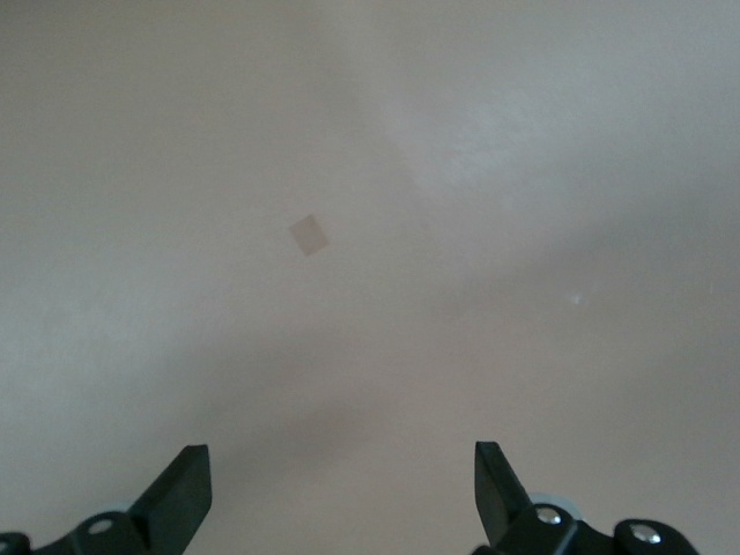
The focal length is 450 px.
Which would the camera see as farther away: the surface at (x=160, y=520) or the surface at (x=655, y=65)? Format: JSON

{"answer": "surface at (x=655, y=65)"}

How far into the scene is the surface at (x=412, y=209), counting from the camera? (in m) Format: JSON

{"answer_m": 0.386}

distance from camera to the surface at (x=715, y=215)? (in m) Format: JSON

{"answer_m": 0.403}

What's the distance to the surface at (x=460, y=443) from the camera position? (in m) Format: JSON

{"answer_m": 0.405}

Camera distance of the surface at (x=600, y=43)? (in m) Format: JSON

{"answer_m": 0.385}

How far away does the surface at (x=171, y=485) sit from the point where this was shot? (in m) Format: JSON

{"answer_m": 0.123}

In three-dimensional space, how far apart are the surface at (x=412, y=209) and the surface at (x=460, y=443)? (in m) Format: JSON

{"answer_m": 0.214}

